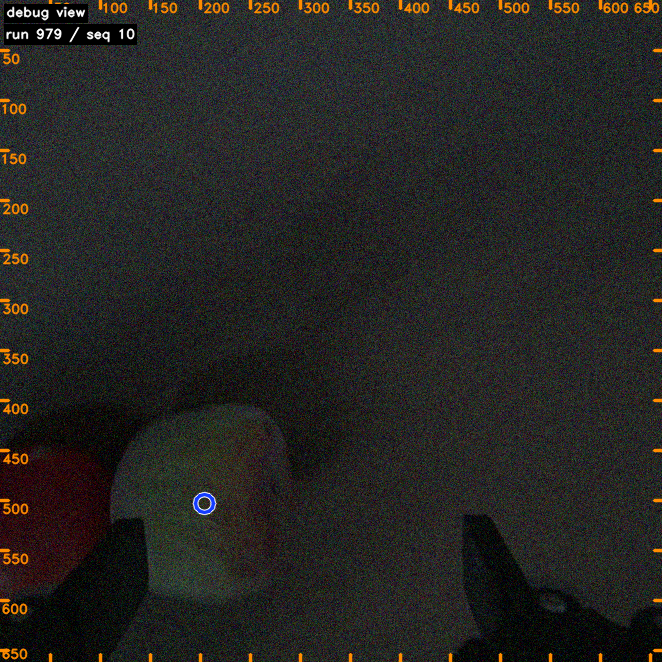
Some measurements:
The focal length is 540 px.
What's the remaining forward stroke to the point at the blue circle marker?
32 millimeters

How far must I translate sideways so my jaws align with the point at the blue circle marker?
39 millimeters left

